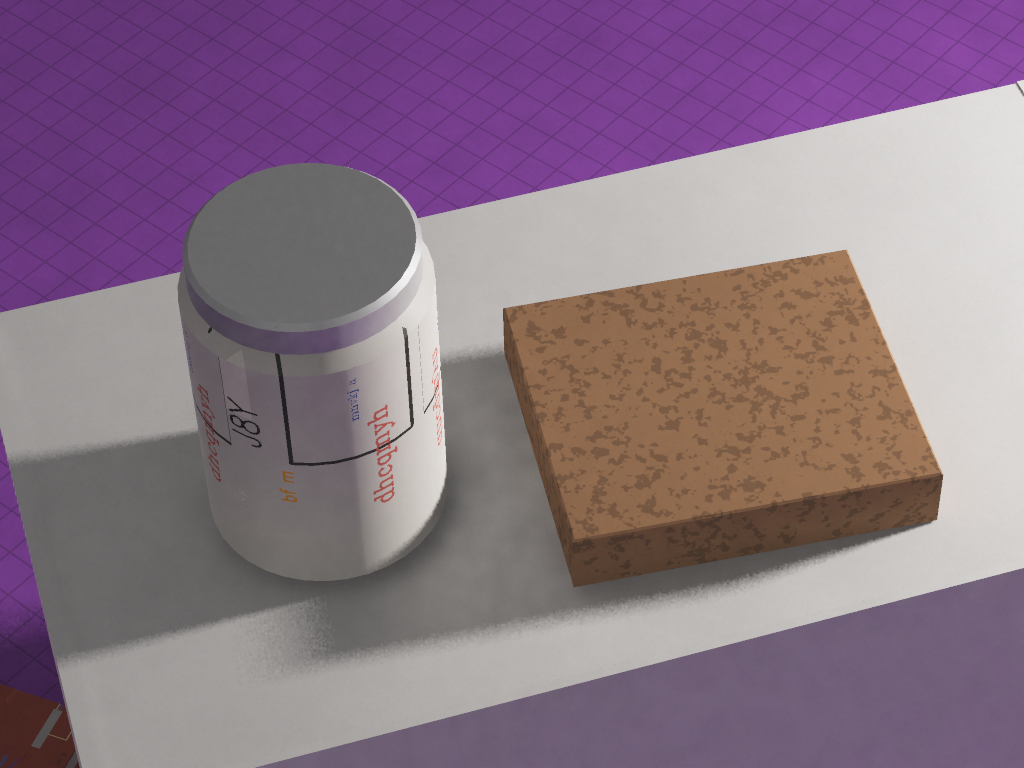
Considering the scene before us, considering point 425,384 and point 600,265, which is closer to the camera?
point 425,384

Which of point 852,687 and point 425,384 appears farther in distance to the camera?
point 852,687

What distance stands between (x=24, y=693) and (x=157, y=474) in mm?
547

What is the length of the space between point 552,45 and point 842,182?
823 mm

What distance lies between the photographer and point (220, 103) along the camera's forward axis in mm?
1935

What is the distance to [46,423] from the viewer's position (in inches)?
42.73

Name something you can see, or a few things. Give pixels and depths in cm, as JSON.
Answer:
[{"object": "jar", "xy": [315, 370], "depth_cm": 94.1}]

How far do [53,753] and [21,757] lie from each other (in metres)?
0.018

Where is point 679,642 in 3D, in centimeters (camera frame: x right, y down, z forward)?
(6.0, 9.3, 100.7)

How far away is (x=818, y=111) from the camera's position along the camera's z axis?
1.916 meters

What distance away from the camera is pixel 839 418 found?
3.417ft

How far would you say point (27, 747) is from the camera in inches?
61.06

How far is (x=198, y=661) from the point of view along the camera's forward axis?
1006mm

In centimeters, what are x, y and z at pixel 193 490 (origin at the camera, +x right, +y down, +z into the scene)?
(-12.1, 4.0, 106.1)

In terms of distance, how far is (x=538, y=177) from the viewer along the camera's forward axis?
1.877 m

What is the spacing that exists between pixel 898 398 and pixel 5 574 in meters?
0.761

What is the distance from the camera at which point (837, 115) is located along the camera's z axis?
1.913 meters

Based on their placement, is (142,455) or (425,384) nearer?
(425,384)
